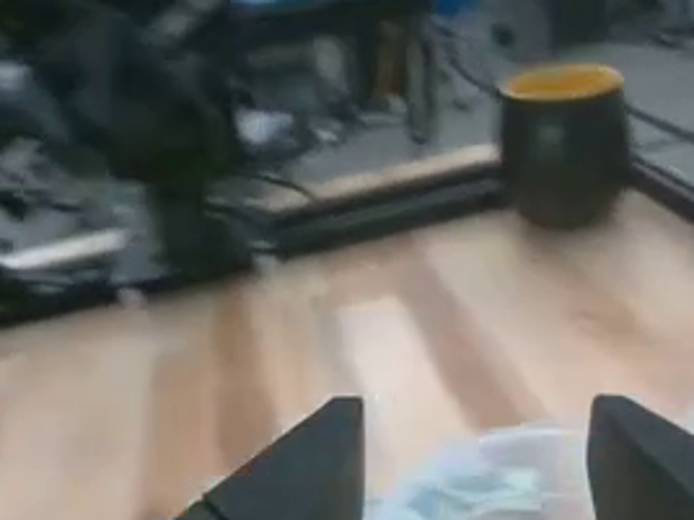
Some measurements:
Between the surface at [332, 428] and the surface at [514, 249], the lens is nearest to the surface at [332, 428].
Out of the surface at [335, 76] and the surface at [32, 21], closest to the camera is the surface at [32, 21].
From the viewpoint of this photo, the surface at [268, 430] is forty-eight centimetres away.
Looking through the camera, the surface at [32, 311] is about sixty-eight centimetres away.
